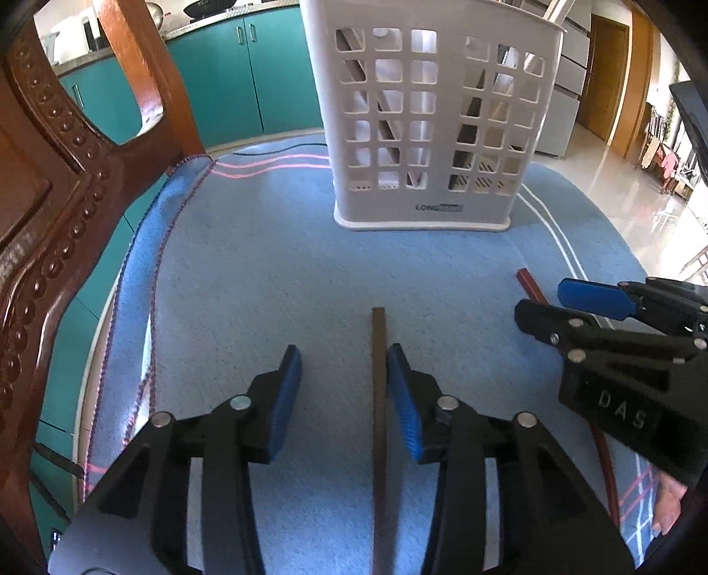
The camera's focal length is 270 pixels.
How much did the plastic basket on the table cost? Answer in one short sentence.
The photo doesn't show what the basket cost, so I can't tell.

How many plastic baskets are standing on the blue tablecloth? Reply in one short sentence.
There is one plastic basket on the tablecloth.

Which object has the greater depth, the surface at x=385, y=283 or the brown chopstick at x=379, y=398?
the surface at x=385, y=283

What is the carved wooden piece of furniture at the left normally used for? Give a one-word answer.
Sitting

